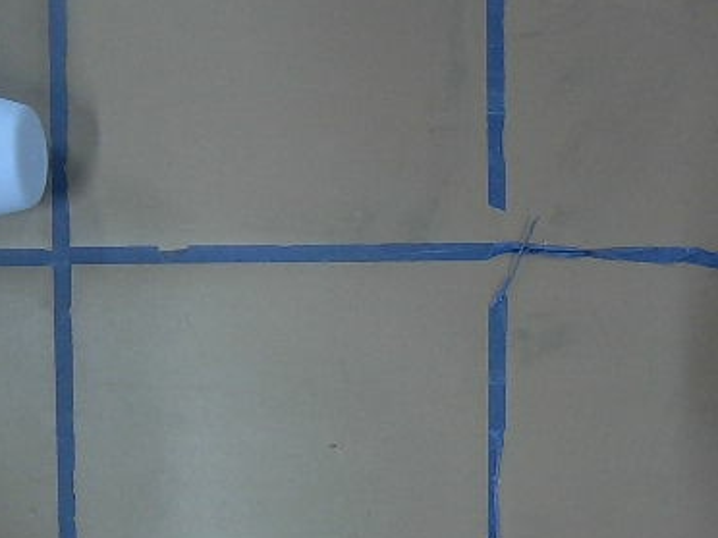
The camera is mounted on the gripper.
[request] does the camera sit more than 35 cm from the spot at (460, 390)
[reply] Yes
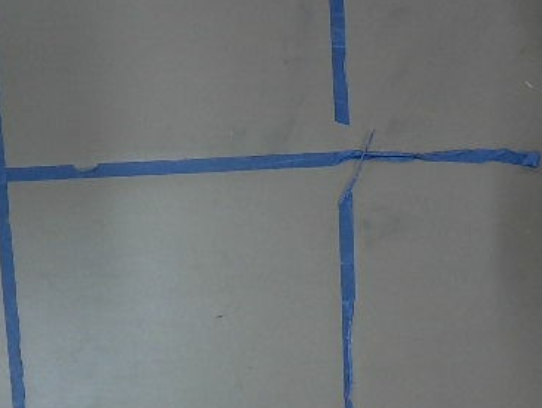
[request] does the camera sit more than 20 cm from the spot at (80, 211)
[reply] Yes
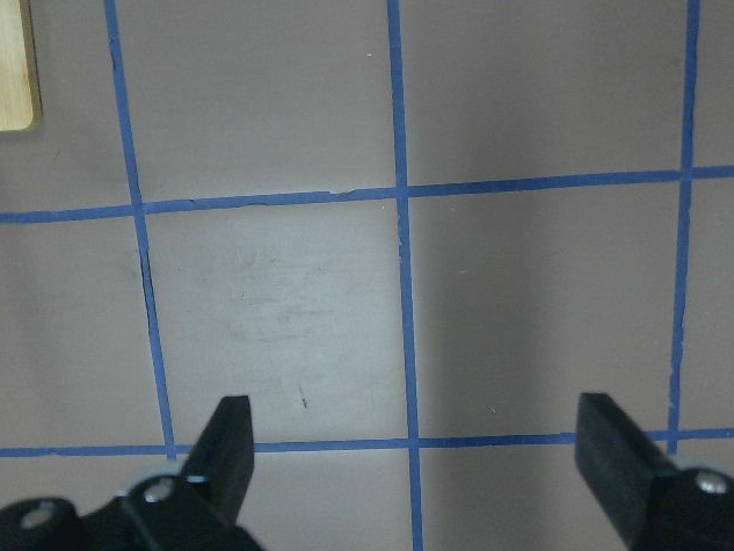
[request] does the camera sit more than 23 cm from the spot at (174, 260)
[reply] Yes
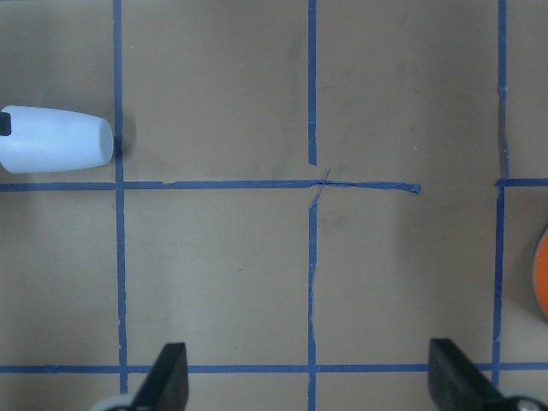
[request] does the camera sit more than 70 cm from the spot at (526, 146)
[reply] No
